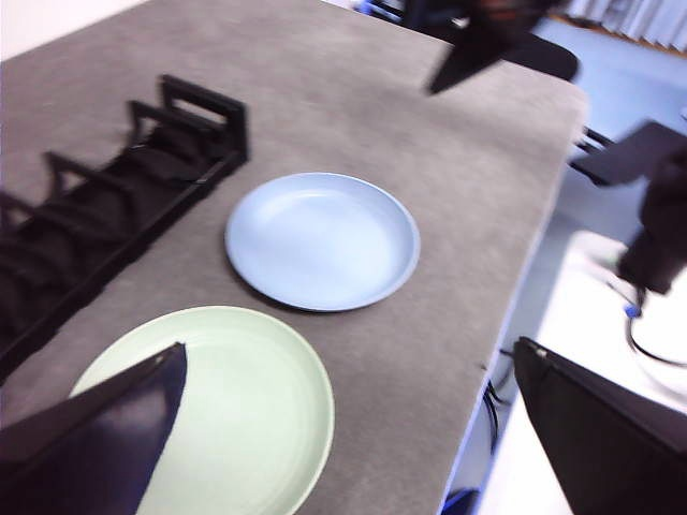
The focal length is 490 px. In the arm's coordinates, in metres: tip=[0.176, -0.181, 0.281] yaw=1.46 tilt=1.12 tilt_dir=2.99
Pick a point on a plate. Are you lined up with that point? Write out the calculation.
Plate: at (323, 241)
Spot straight below the gripper: below the image
Error right in the image ≈ -0.011 m
Error up in the image ≈ 0.310 m
Image right, in the arm's axes = (cos(yaw), sin(yaw)) = (cos(1.46), sin(1.46)) = (0.111, 0.994)
Image up, in the arm's axes = (-sin(yaw), cos(yaw)) = (-0.994, 0.111)
Move = error right × image right + error up × image up = -0.011 × (0.111, 0.994) + 0.310 × (-0.994, 0.111) = (-0.309, 0.023) m
Goal = tip + move = (0.176, -0.181) + (-0.309, 0.023) = (-0.133, -0.158) m
Distance to move = √((-0.309)² + 0.023²) = 0.310 m
Lined up (within 0.02 m)? 0.310 ≥ 0.02, so no
